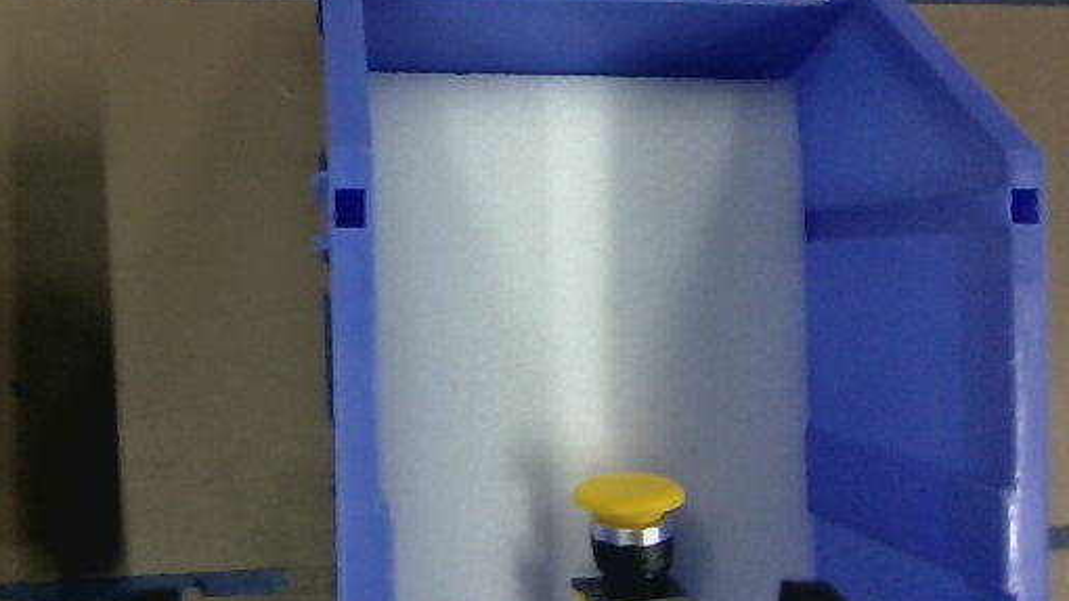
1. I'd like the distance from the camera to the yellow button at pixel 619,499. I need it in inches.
approx. 13 in
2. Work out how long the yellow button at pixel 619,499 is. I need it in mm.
approx. 37 mm
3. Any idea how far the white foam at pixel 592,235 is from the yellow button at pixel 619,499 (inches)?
approx. 4 in
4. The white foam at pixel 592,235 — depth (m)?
approx. 0.37 m
